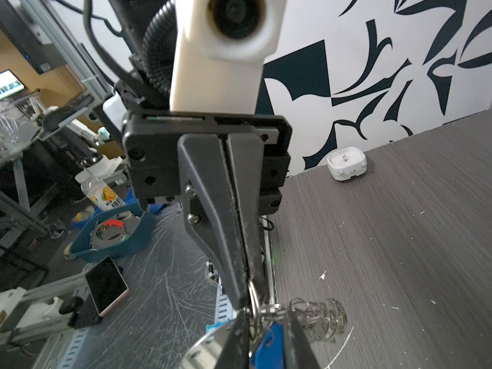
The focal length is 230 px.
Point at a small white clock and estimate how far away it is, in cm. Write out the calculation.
Position in the image: (348, 160)
Opposite edges: (329, 169), (365, 157)
Span in pixels = sqrt((365 - 329)**2 + (169 - 157)**2) = 38 px
Actual span ~ 9.5 cm
Depth = focal length * actual span / span in pixels = 230 * 9.5 / 38 = 57.5 cm
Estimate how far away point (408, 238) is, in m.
0.441
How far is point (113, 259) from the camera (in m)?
0.672
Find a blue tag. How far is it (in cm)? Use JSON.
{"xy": [260, 359], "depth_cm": 8.6}
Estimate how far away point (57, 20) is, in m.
0.475
